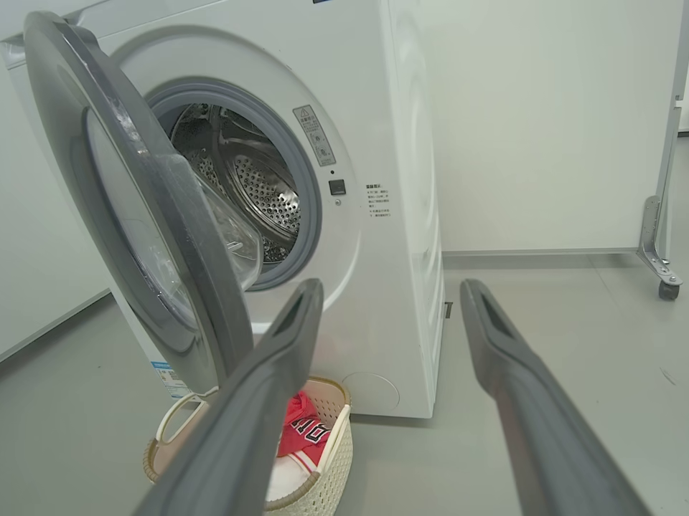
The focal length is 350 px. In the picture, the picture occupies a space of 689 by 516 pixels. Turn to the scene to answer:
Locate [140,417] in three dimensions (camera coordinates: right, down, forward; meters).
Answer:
(-0.487, 0.381, 0.839)

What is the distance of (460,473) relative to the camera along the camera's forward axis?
54.1cm

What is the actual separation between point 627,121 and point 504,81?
1.101 ft

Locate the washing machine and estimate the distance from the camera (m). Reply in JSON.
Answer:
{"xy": [392, 214], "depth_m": 0.487}

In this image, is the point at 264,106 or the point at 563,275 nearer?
the point at 264,106

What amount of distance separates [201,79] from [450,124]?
0.706m

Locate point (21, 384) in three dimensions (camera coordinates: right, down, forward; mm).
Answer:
(-989, 388, 1090)

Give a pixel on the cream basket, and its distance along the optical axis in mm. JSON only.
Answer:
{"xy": [329, 466], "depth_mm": 470}

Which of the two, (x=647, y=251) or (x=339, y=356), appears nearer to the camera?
(x=339, y=356)

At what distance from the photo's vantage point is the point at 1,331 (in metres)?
1.141

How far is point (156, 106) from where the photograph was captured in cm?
53.9

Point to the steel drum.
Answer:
[241, 186]

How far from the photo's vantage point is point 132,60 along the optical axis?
514 mm

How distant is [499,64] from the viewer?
90.2 cm

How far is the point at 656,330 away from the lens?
2.401 feet

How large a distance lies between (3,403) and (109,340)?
1.027 ft

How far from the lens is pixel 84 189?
0.576m

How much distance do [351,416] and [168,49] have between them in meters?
0.685

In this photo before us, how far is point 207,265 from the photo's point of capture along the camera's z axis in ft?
0.968

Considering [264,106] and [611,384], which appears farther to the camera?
[611,384]
